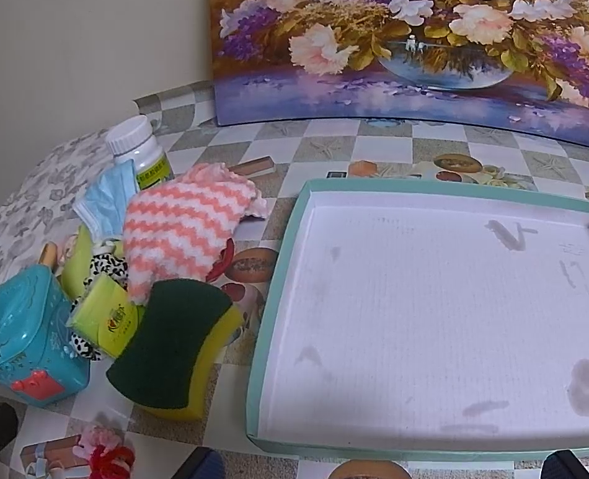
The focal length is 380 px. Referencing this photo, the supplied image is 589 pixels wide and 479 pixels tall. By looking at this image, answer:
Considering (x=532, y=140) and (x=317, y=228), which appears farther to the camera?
(x=532, y=140)

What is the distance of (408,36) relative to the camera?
423mm

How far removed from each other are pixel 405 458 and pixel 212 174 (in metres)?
0.28

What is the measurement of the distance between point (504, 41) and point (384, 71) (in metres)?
0.16

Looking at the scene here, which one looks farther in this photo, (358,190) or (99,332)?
(358,190)

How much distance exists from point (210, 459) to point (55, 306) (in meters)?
0.23

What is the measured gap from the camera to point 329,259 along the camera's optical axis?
1.005 ft

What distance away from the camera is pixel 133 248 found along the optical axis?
11.28 inches

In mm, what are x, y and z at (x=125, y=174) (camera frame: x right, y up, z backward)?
(-168, 72, -350)

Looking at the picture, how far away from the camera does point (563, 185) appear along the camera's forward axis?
13.46 inches

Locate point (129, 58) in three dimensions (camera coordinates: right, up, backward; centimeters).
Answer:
(-32.0, 35.4, -61.3)

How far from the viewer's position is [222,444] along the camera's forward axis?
0.704ft

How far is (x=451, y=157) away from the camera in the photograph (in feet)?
1.30

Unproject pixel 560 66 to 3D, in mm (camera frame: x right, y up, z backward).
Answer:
(315, 255, -374)

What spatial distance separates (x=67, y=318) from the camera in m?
0.27

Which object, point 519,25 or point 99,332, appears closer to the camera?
point 99,332

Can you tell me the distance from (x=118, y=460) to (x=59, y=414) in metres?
0.10

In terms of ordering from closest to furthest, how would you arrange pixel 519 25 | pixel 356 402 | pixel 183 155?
pixel 356 402 → pixel 519 25 → pixel 183 155

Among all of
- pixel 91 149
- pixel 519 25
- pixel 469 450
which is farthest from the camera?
pixel 91 149

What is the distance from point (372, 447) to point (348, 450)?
0.02 metres

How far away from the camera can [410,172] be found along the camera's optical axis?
382 millimetres

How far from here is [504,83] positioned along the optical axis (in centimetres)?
41.2

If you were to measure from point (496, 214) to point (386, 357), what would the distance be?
7.14 inches
